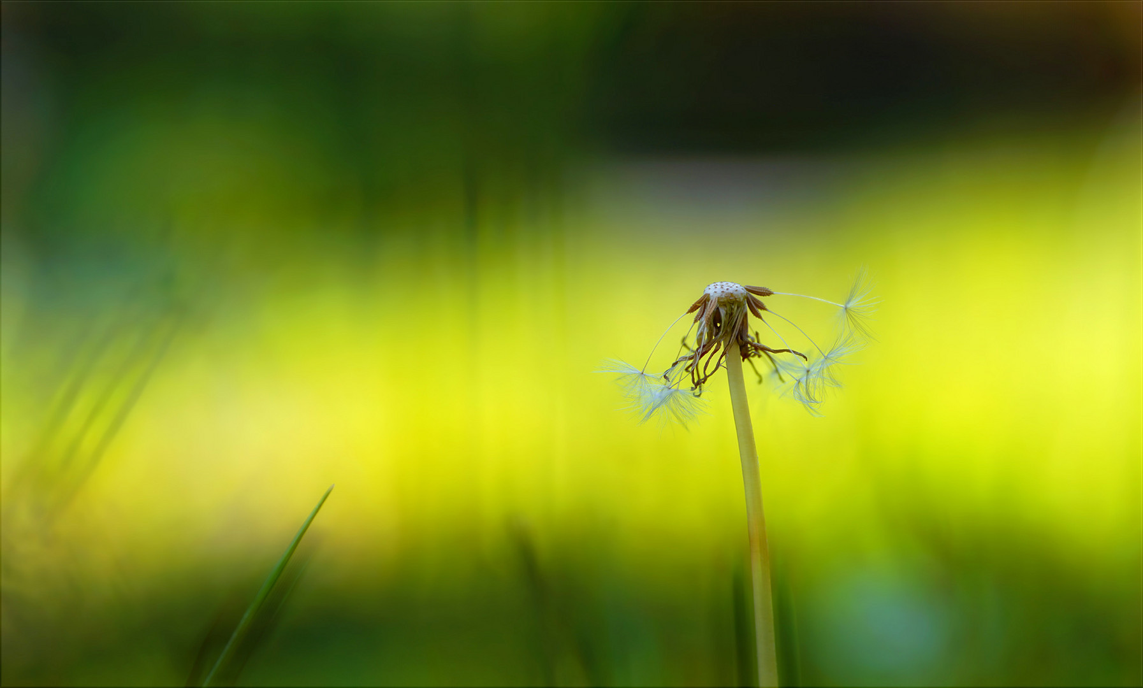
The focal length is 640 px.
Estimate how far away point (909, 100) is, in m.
0.175
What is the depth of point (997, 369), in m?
0.168
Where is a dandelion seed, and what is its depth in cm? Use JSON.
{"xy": [851, 306], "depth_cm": 12.3}
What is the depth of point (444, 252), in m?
0.175
